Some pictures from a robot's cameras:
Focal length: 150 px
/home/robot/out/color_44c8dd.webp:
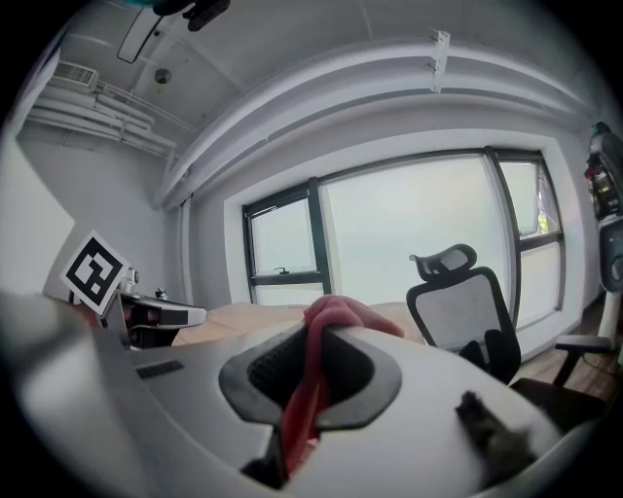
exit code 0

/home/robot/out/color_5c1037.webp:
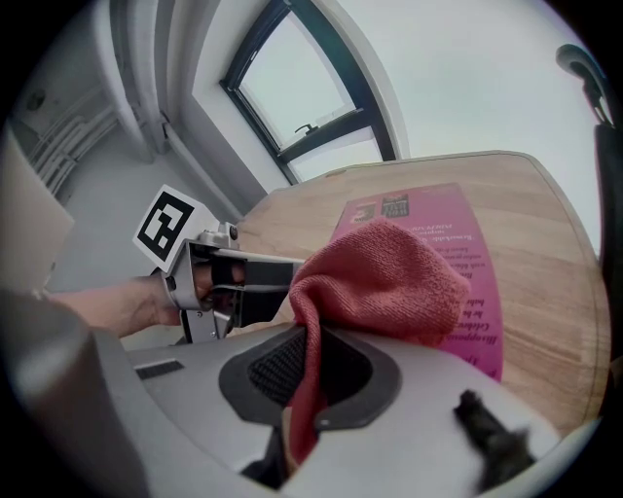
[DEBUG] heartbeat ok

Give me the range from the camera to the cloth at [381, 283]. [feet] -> Approx. 0.3 ft
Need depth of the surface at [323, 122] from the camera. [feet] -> Approx. 2.6 ft
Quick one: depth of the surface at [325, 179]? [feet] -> Approx. 2.0 ft
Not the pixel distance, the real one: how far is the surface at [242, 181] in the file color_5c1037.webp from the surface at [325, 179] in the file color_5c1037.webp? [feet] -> Approx. 3.5 ft
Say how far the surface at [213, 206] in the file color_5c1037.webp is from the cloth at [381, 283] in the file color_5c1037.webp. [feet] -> Approx. 6.8 ft
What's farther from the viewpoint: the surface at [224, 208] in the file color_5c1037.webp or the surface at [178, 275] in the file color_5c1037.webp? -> The surface at [224, 208] in the file color_5c1037.webp
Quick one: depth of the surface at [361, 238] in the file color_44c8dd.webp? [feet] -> Approx. 4.0 ft
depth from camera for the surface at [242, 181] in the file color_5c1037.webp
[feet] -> Approx. 4.2 ft
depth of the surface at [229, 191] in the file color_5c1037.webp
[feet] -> Approx. 4.9 ft
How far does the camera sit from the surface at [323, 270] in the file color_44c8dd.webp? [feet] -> Approx. 4.0 ft
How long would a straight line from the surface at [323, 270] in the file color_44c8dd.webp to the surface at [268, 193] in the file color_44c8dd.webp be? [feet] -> Approx. 3.3 ft
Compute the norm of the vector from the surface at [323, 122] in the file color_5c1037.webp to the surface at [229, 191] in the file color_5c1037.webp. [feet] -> Approx. 4.2 ft
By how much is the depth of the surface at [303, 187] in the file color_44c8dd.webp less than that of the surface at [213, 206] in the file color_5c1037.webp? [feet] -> 0.8 ft
